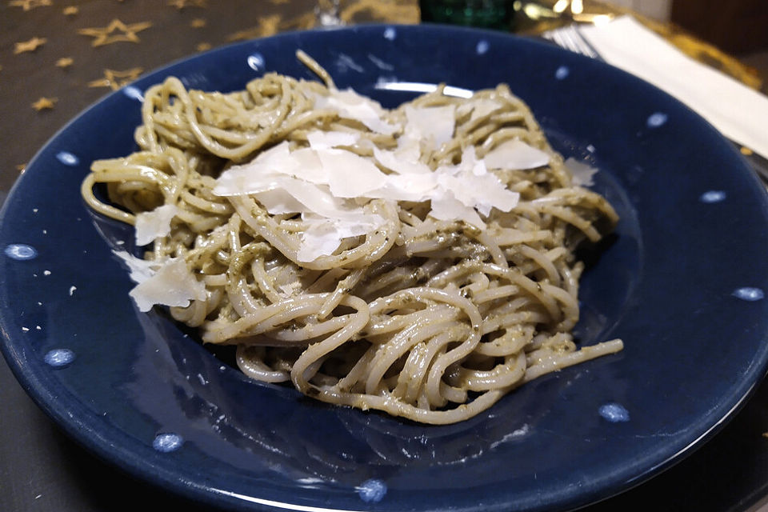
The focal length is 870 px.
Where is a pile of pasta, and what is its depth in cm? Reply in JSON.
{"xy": [358, 238], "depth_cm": 25.5}
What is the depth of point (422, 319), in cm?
25.1
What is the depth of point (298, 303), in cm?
24.7
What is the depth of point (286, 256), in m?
0.257
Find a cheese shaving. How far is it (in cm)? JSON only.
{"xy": [516, 156], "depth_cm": 29.0}
